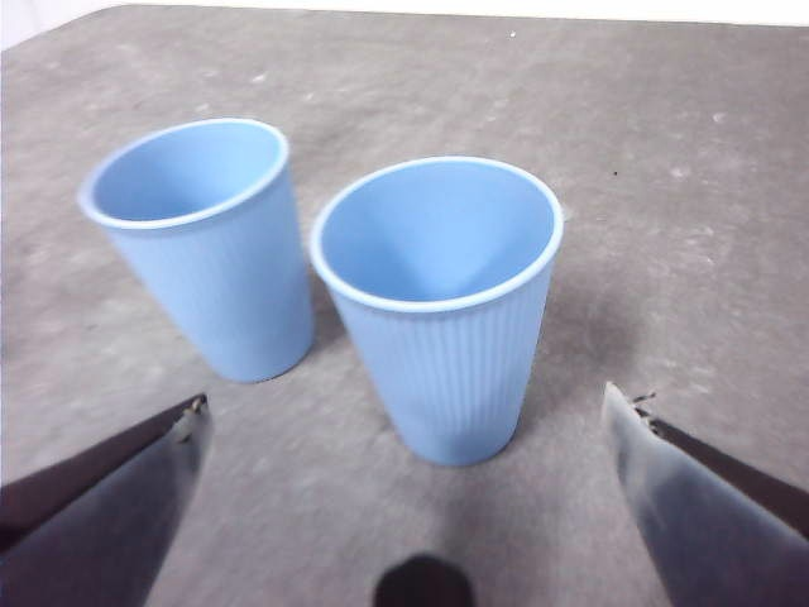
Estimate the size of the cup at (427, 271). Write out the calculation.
True size ≈ 10.8 cm
Edges: (393, 424), (454, 157)
Size in the image = √((454 − 393)² + (424 − 157)²) = 274 px
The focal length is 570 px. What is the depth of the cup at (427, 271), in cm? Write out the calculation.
Depth = focal length × true size / size in the image = 570 × 10.8 / 274 = 22.5 cm
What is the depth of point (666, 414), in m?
0.245
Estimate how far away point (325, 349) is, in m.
0.298
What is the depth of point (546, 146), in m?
0.410
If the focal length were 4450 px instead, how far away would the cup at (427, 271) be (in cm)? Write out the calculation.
Depth = focal length × true size / size in the image = 4450 × 10.8 / 274 = 175.4 cm
